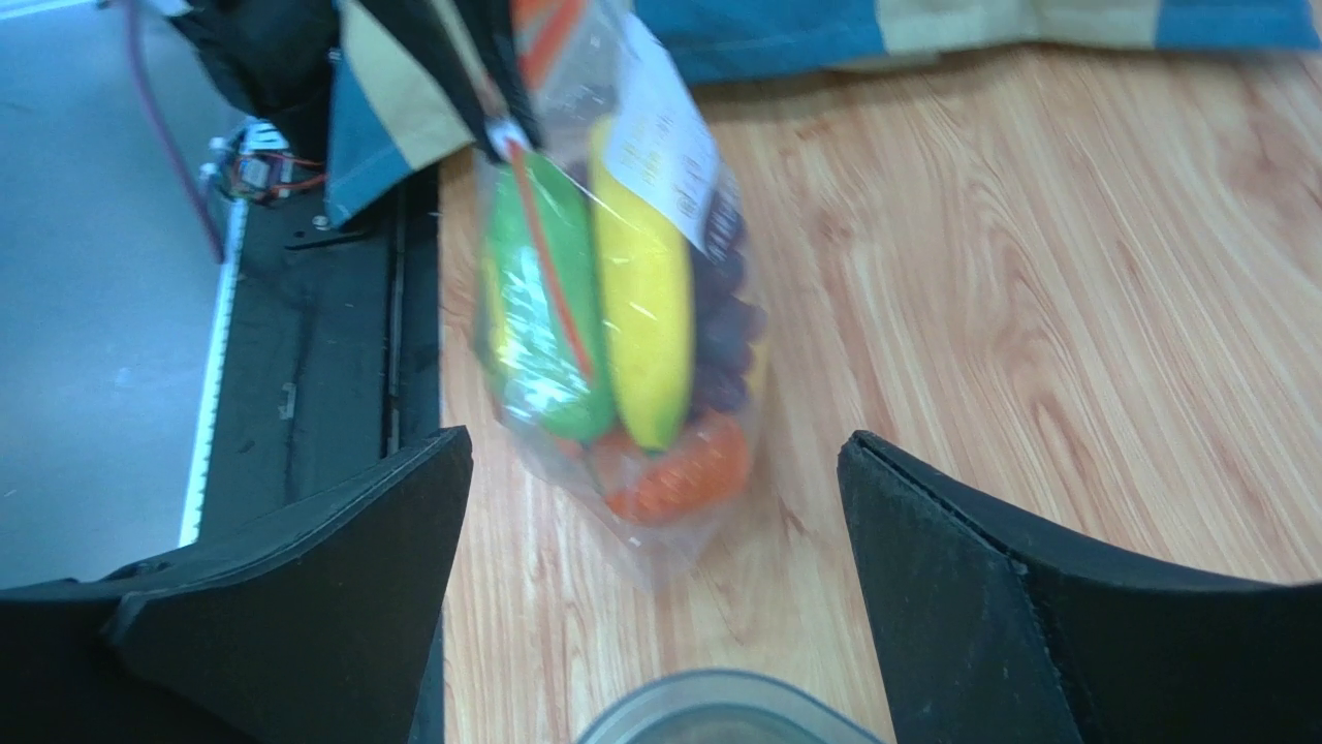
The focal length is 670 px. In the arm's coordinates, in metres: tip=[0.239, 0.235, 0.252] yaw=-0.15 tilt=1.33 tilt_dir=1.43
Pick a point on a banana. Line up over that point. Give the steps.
Banana: at (644, 272)
Where the gripper would land: (689, 587)
Error right in the picture ≈ -0.008 m
Error up in the picture ≈ 0.091 m
Picture right, in the arm's axes = (cos(yaw), sin(yaw)) = (cos(-0.15), sin(-0.15)) = (0.989, -0.149)
Picture up, in the arm's axes = (-sin(yaw), cos(yaw)) = (0.149, 0.989)
Move = error right · picture right + error up · picture up = -0.008 · (0.989, -0.149) + 0.091 · (0.149, 0.989) = (0.006, 0.091) m
Target = tip + move = (0.239, 0.235) + (0.006, 0.091) = (0.245, 0.326) m
Length of the move = √(0.006² + 0.091²) = 0.091 m
Lined up to begin with (within 0.02 m)? 0.091 ≥ 0.02, so no
